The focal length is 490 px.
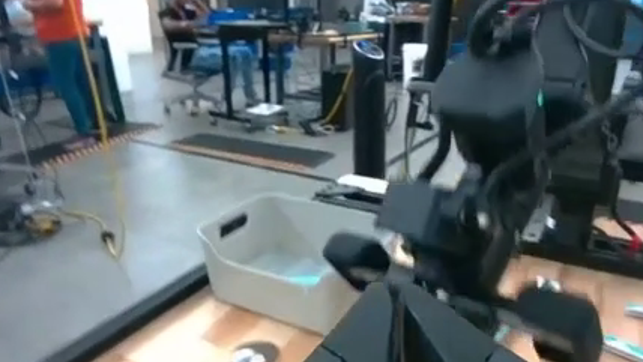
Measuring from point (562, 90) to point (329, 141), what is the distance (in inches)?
153.24

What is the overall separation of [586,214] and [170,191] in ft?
9.610

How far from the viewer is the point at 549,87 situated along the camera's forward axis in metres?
0.352

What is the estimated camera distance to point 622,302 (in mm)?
520

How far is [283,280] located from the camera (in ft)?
1.545

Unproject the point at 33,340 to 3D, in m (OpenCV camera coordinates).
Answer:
(-1.062, 0.591, 1.813)

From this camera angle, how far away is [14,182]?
3.155 metres

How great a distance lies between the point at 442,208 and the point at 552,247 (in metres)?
0.425

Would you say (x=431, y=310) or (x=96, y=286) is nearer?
(x=431, y=310)

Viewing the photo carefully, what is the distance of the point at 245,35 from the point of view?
4368mm

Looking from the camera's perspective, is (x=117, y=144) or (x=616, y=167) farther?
(x=117, y=144)

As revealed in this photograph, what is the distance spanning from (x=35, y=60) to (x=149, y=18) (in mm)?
1918

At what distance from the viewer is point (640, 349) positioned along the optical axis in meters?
0.433

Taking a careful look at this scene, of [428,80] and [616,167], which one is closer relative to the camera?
[616,167]

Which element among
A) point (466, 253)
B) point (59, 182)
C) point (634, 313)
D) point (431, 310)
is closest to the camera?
point (431, 310)

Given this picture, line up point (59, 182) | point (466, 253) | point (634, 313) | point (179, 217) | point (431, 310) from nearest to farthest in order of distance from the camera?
point (431, 310) < point (466, 253) < point (634, 313) < point (179, 217) < point (59, 182)

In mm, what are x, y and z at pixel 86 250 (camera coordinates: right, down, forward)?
(-1177, 351, 2489)

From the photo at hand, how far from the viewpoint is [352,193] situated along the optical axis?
0.800m

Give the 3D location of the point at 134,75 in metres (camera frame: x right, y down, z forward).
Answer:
(-2.042, -1.142, 5.565)

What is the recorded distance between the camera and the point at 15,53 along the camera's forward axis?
3012mm

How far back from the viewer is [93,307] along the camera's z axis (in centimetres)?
200.9

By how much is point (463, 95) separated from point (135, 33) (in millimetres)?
5701

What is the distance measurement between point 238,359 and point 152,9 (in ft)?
18.743
